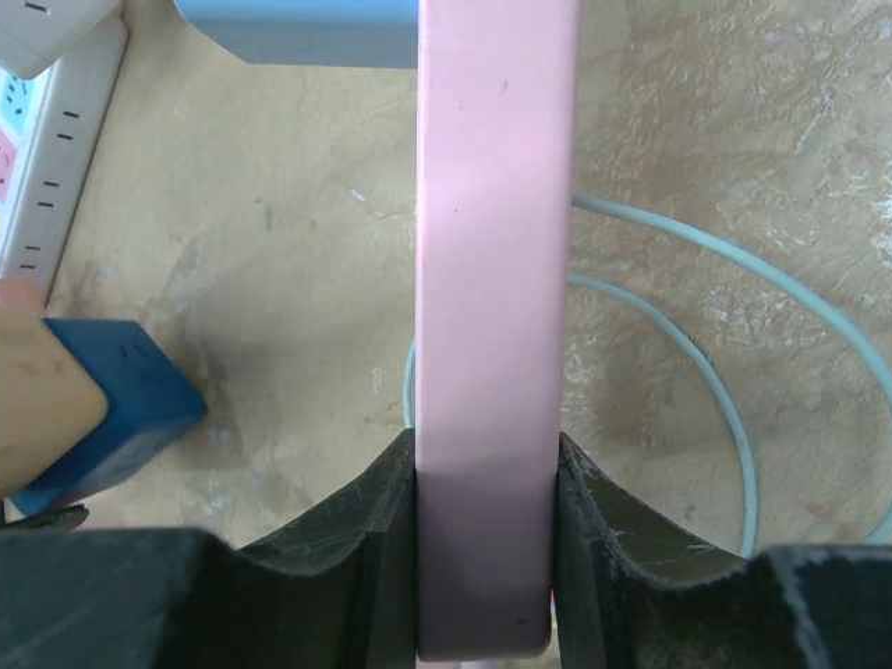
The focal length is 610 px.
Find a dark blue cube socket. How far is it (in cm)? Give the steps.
Position in the image: (155, 400)
Endpoints: (102, 489), (134, 322)
Size in pixels = √((134 − 102)² + (489 − 322)²) = 170 px
True size ≈ 7.5 cm
Distance = focal length × true size / size in pixels = 610 × 7.5 / 170 = 26.9 cm
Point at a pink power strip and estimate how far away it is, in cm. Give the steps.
Position in the image: (496, 94)
Endpoints: (418, 328), (563, 331)
Size in pixels = √((563 − 418)² + (331 − 328)²) = 145 px
True size ≈ 2.6 cm
Distance = focal length × true size / size in pixels = 610 × 2.6 / 145 = 10.9 cm
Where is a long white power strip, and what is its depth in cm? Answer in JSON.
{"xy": [36, 117], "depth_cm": 31.1}
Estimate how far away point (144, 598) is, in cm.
3.3
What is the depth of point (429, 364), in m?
0.11
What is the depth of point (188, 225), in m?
0.30
